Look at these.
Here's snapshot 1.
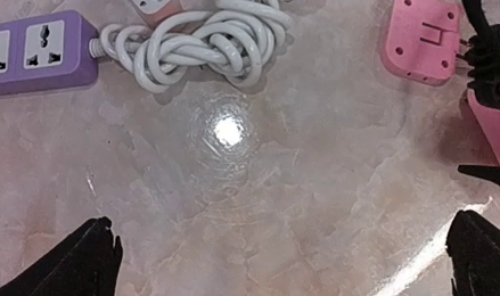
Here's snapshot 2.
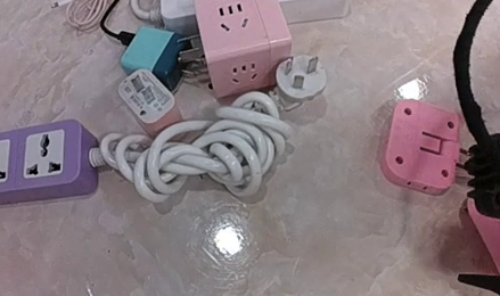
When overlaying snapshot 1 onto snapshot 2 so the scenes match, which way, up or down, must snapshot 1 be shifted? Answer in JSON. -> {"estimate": "down"}
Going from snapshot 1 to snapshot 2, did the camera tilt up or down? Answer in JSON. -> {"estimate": "up"}
